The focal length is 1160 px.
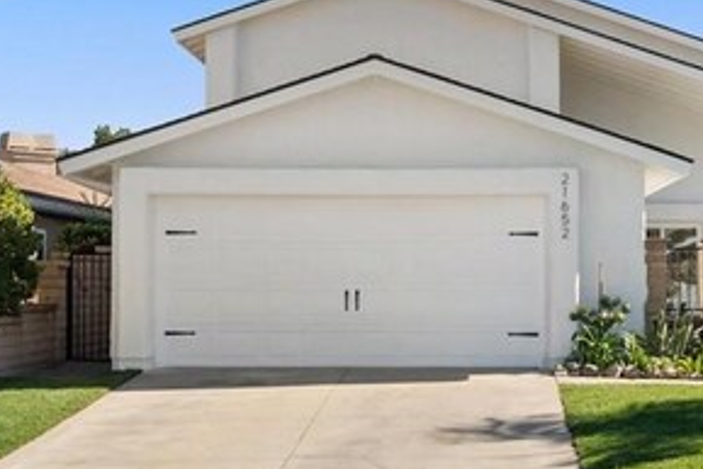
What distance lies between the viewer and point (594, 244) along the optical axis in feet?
50.4

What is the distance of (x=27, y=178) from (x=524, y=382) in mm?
16359

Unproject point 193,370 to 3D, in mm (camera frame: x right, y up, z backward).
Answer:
(-2049, -1791, -15459)

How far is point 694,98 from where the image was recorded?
20.4 m

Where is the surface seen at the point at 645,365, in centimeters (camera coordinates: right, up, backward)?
(367, -164, -1419)

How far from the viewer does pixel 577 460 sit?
10018mm

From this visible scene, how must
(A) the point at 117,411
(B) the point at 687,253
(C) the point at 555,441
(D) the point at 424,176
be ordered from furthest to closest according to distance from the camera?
(B) the point at 687,253, (D) the point at 424,176, (A) the point at 117,411, (C) the point at 555,441

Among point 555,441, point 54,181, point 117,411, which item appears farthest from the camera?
point 54,181

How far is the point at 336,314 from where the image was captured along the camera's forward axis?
615 inches

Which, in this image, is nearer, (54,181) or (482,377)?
(482,377)

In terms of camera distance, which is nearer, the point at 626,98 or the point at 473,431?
the point at 473,431

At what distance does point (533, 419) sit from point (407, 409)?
1421mm

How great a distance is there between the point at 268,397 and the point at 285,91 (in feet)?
14.2

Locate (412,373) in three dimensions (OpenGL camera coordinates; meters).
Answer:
(0.79, -1.79, -14.95)

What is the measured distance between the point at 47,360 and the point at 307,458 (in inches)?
296

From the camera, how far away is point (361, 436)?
11.3m

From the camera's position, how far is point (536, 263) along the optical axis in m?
15.3

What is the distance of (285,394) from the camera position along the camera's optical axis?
44.2 feet

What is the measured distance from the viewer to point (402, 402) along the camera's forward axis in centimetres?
1289

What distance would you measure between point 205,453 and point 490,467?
267 cm

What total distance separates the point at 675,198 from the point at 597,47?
3.61 meters

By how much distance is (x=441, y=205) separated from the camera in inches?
611
